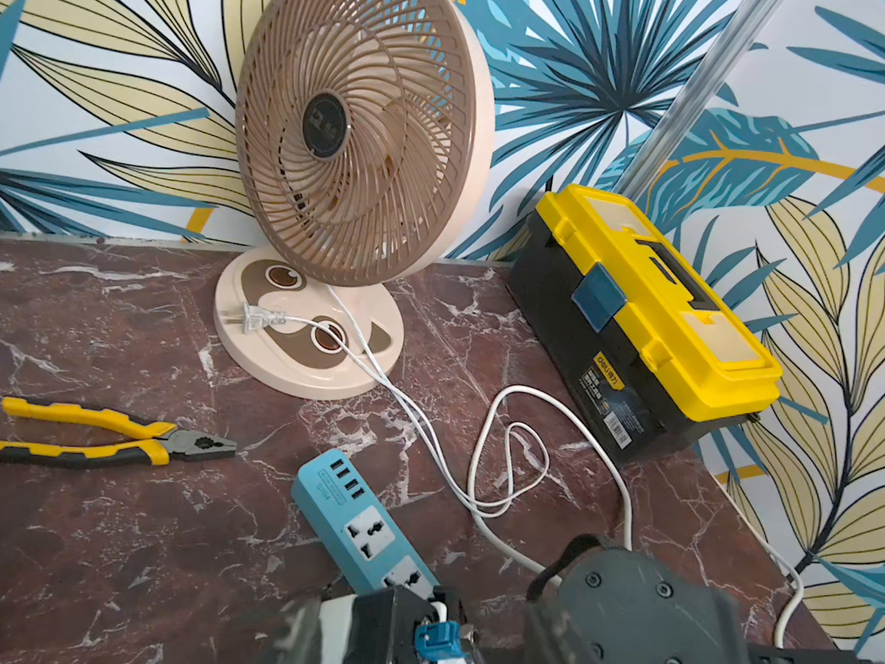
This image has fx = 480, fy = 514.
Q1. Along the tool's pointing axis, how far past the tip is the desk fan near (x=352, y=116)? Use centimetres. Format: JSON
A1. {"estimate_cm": 34.0}

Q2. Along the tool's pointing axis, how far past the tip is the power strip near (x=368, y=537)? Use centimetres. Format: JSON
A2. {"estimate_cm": 22.8}

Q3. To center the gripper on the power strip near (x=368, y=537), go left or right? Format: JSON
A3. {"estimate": "left"}

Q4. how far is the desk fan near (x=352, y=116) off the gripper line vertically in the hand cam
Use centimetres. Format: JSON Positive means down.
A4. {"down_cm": -7.2}

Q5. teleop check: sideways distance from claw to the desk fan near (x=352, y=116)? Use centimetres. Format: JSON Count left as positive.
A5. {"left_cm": 5.2}

